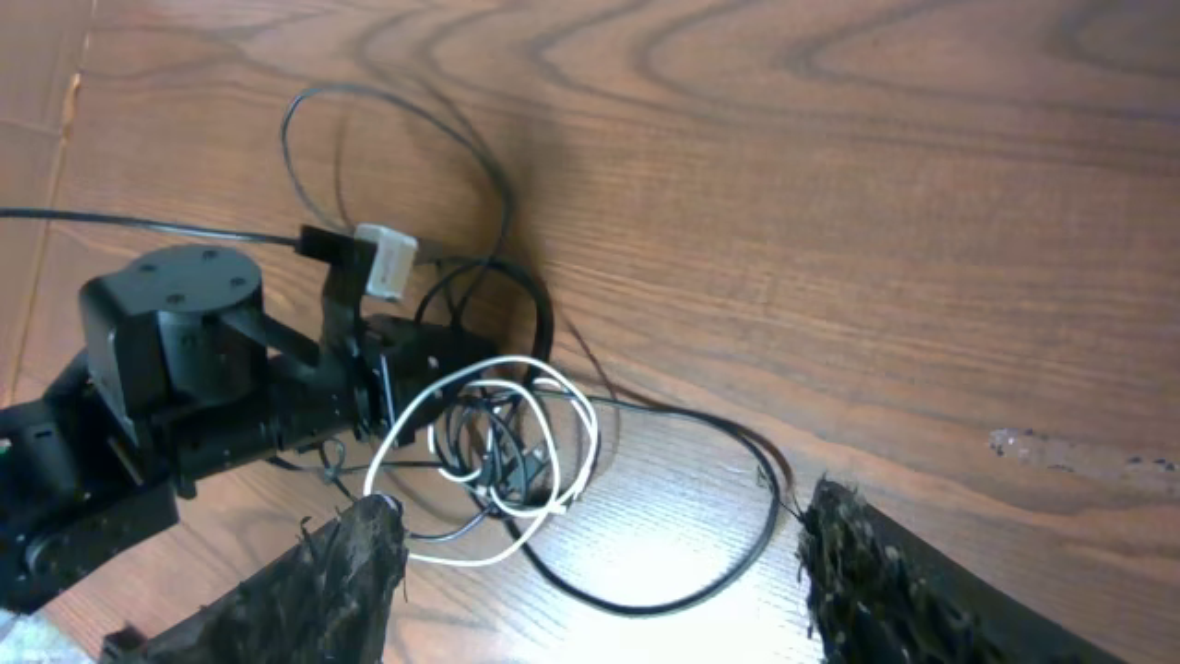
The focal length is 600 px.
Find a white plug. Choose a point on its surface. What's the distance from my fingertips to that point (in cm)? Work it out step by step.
Where the fingertips would meet: pixel (583, 549), depth: about 9.5 cm
White plug: pixel (395, 242), depth: about 35.7 cm
Forward = object depth - fingertip depth = 35.7 - 9.5 = 26.2 cm
Right of the fingertips: about -11.3 cm
Down from the fingertips: about -8.6 cm
Total distance = sqrt(forward^2 + right^2 + down^2) = sqrt(26.2^2 + (-11.3)^2 + (-8.6)^2) = 29.8 cm
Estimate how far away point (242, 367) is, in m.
0.291
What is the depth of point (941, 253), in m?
0.329
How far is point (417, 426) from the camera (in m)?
0.371
